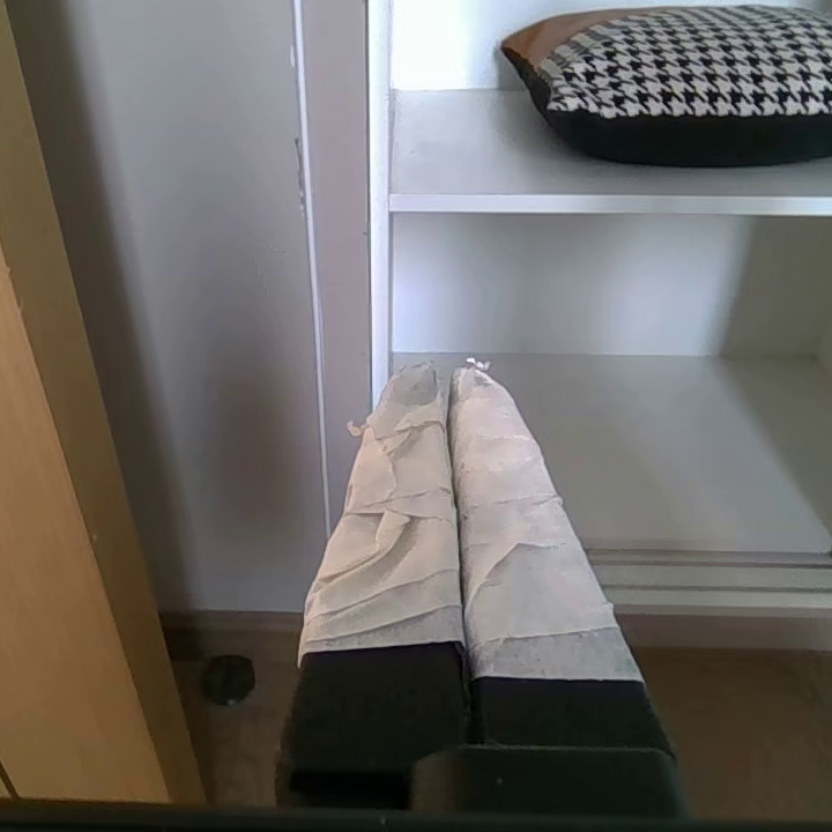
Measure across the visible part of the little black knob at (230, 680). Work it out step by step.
True span ≈ 6.7 cm
Endpoints: (199, 680), (255, 680)
Span in the image = 255 - 199 = 56 px
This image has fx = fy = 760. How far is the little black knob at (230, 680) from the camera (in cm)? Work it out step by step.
Depth = focal length * true span / span in the image = 760 * 6.7 / 56 = 90.9 cm
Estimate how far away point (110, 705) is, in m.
0.45
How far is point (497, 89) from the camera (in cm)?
107.5
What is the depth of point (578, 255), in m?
1.23
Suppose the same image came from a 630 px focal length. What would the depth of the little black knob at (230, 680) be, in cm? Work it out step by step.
Depth = focal length * true span / span in the image = 630 * 6.7 / 56 = 75.4 cm
